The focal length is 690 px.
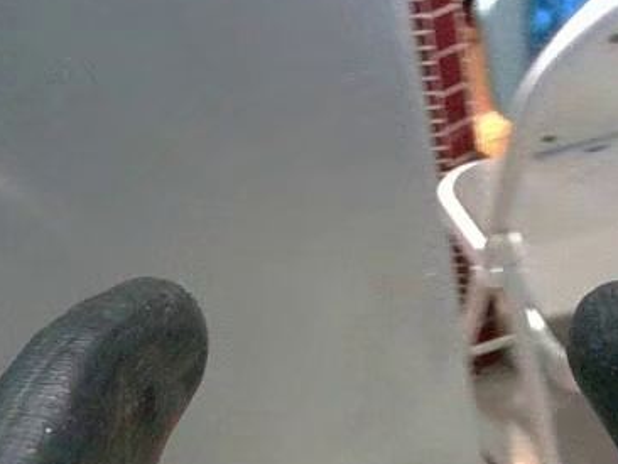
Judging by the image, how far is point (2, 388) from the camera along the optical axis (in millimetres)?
69

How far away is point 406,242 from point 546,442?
15.20 inches

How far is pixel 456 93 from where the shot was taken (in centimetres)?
89.4

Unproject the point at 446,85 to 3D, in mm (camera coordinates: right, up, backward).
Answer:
(178, 190, -886)

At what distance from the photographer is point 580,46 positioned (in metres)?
0.433

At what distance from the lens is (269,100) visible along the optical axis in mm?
321

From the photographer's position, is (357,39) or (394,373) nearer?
(357,39)

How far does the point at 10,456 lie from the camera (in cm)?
6.1

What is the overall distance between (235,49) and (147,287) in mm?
228

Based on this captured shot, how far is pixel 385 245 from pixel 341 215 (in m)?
0.041

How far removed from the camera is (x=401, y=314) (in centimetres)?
41.9

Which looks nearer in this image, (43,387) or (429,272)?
(43,387)

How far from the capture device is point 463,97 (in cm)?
89.8

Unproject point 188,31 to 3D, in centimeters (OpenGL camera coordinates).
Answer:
(-5.0, 8.3, -28.9)

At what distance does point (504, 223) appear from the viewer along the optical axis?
596 mm

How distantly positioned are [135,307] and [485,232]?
0.562 metres

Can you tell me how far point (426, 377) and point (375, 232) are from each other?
125 millimetres

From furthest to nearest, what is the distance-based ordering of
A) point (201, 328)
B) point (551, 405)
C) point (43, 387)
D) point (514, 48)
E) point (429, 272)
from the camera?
point (514, 48), point (551, 405), point (429, 272), point (201, 328), point (43, 387)

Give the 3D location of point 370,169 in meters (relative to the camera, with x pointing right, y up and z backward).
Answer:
(0.033, 0.034, -0.373)

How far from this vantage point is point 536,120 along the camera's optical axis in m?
0.488

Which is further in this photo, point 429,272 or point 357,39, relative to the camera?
point 429,272

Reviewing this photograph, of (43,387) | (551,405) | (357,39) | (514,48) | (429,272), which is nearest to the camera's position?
(43,387)
